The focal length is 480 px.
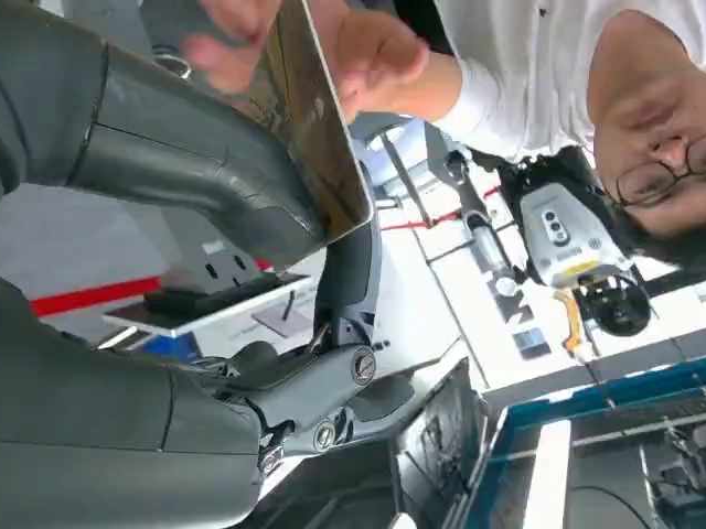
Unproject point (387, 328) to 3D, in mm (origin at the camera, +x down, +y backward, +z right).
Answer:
(744, -5545, 387)

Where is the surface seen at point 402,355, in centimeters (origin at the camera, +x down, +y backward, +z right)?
(104.1, -551.5, 54.8)

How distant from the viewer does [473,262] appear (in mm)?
5990

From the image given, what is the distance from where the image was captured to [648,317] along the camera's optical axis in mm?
1757

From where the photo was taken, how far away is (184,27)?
169.2cm

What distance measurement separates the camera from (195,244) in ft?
4.057

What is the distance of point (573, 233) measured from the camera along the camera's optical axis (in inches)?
67.33

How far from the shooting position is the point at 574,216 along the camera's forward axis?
5.582ft

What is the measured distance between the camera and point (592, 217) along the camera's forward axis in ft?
5.498

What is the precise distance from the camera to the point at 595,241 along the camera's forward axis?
1679 mm

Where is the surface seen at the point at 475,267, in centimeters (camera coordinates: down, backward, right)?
(3.6, -600.1, 149.1)

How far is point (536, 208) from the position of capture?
5.785 feet
